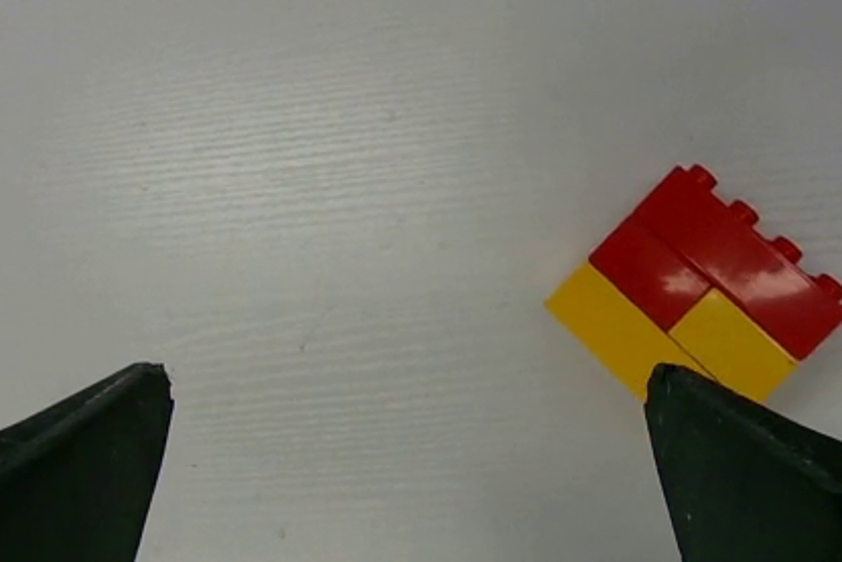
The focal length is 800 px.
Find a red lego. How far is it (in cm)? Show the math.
Position in the image: (796, 305)
Opposite edges: (655, 188), (833, 330)
Apparent span = sqrt((833 - 655)^2 + (330 - 188)^2) = 228 px
Physical span: about 6.2 cm
Distance = focal length * physical span / apparent span = 800 * 6.2 / 228 = 21.8 cm
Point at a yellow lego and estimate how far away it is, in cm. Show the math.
Position in the image: (593, 309)
Opposite edges: (601, 362), (644, 316)
Apparent span = sqrt((644 - 601)^2 + (362 - 316)^2) = 63 px
Physical span: about 1.8 cm
Distance = focal length * physical span / apparent span = 800 * 1.8 / 63 = 22.9 cm
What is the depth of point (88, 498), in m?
0.12
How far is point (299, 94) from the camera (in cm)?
29.6
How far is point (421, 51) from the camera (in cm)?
28.4
